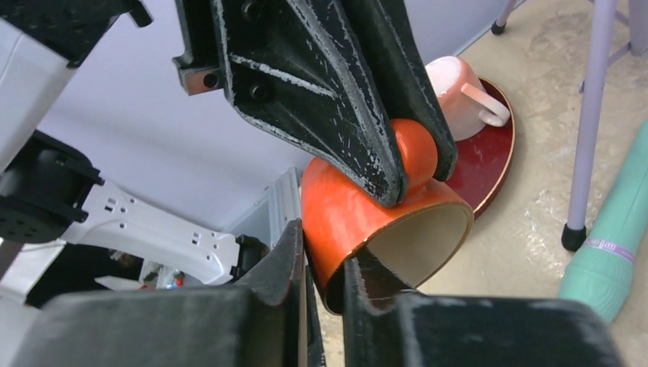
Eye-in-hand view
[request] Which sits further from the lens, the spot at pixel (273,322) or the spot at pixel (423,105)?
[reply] the spot at pixel (423,105)
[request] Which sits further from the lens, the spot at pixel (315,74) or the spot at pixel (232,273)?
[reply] the spot at pixel (232,273)
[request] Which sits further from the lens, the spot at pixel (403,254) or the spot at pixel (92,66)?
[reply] the spot at pixel (92,66)
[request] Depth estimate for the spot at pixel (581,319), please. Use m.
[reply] around 0.03 m
